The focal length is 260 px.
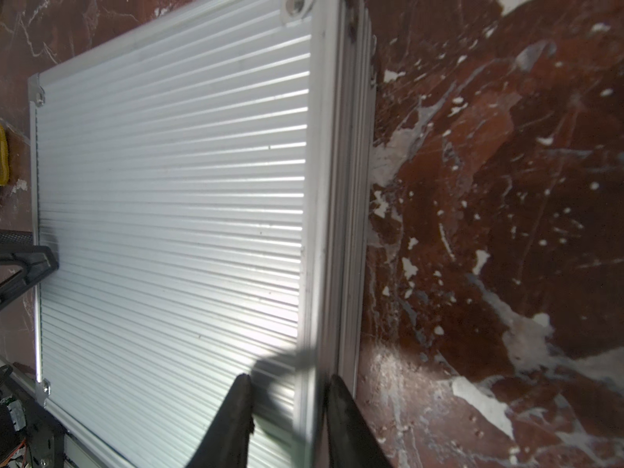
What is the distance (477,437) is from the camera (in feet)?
0.412

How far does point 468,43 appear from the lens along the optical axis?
12.2 cm

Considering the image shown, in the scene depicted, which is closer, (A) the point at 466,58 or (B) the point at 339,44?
(B) the point at 339,44

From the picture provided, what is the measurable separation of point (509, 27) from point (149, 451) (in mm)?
232

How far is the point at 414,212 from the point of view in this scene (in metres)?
0.132

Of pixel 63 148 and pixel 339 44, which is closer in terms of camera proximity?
pixel 339 44

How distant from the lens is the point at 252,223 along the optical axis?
99mm

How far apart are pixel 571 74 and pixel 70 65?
0.239 meters

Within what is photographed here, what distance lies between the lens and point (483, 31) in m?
0.120

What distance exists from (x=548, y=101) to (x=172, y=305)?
0.173 meters

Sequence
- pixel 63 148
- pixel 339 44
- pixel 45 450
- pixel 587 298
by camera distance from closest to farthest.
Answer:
1. pixel 339 44
2. pixel 587 298
3. pixel 63 148
4. pixel 45 450

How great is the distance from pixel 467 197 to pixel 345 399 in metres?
0.095

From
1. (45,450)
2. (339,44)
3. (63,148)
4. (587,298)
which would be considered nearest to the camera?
(339,44)

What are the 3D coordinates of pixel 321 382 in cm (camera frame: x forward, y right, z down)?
(9.4, 0.3, 4.9)

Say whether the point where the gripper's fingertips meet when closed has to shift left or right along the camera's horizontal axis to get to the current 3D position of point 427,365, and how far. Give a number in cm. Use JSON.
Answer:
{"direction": "right", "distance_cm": 6.4}

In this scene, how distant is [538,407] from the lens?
0.385 ft

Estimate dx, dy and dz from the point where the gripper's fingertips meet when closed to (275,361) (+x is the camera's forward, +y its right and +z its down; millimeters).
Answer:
(5, -5, -6)

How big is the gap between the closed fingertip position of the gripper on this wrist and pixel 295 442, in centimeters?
2.0

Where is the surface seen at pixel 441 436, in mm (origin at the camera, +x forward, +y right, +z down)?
(131, 60, 89)

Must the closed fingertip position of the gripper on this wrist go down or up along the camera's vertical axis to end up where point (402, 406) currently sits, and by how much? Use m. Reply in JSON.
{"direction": "down", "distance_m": 0.029}

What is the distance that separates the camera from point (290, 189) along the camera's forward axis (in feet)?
0.302

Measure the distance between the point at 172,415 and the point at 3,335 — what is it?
45.5 cm

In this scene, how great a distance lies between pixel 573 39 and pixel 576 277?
8.4cm

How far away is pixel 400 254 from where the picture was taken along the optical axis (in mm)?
135

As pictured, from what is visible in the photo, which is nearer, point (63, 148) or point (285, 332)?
point (285, 332)

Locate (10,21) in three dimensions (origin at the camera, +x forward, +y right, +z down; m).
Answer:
(0.291, -0.376, -0.248)

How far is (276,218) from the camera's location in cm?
9.6
